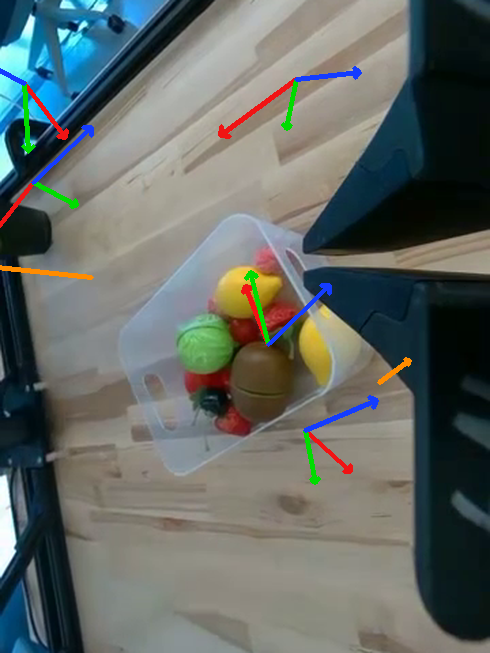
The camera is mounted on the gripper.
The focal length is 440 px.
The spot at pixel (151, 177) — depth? 48.6 cm
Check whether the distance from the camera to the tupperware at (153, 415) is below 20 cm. No
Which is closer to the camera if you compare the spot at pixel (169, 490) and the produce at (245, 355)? The produce at (245, 355)
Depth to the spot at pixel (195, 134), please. 43.9 cm
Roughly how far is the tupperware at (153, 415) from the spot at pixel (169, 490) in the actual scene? 16.1 cm
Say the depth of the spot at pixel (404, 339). 6.0 cm
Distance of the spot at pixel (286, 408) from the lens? 39.3 cm
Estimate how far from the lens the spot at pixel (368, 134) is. 32.7 cm
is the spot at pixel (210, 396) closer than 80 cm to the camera Yes
